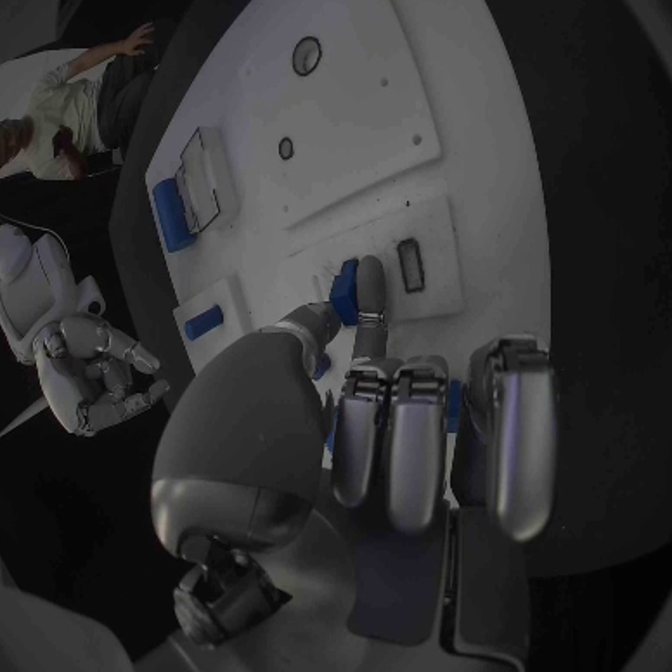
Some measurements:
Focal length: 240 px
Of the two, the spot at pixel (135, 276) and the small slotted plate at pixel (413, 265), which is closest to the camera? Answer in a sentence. Looking at the spot at pixel (135, 276) and the small slotted plate at pixel (413, 265), the camera sits closer to the small slotted plate at pixel (413, 265).
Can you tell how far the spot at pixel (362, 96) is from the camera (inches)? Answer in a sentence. From the lens, the spot at pixel (362, 96) is about 4.1 inches away.
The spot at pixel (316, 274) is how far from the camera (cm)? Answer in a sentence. The spot at pixel (316, 274) has a depth from the camera of 15.7 centimeters.
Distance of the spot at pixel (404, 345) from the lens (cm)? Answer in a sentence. The range from the camera to the spot at pixel (404, 345) is 15.3 centimeters.
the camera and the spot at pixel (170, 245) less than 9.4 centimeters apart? no
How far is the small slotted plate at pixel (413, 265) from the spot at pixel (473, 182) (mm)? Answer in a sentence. Measured in 3D, the distance from the small slotted plate at pixel (413, 265) to the spot at pixel (473, 182) is 50 millimeters.
